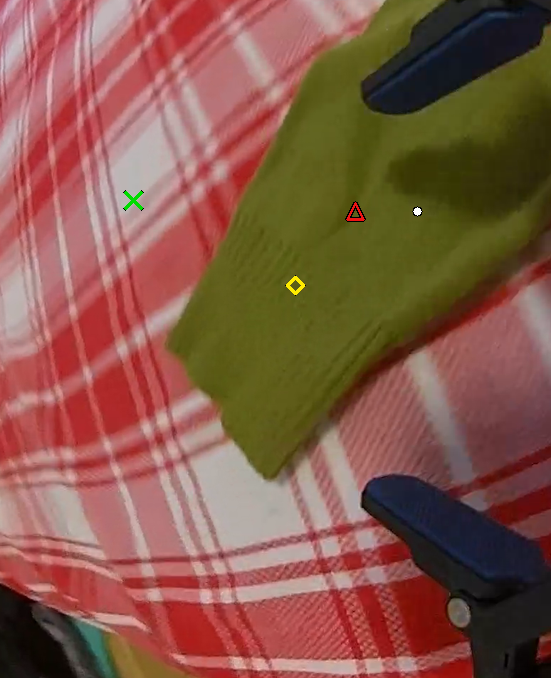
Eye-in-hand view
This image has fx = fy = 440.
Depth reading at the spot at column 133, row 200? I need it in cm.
about 20.3 centimeters
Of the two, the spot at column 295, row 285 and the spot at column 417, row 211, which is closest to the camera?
the spot at column 417, row 211
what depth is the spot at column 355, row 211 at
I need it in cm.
about 13.0 centimeters
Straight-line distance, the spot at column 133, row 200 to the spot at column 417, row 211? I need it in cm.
about 14.6 centimeters
